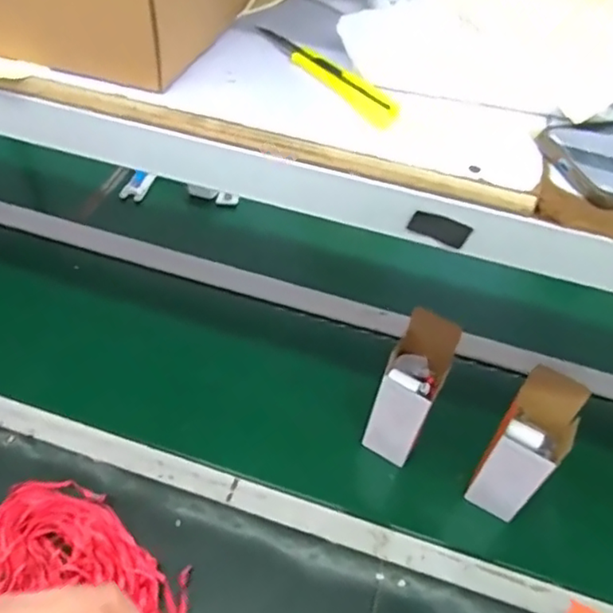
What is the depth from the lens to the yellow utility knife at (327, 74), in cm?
42.9
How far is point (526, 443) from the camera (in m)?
0.684
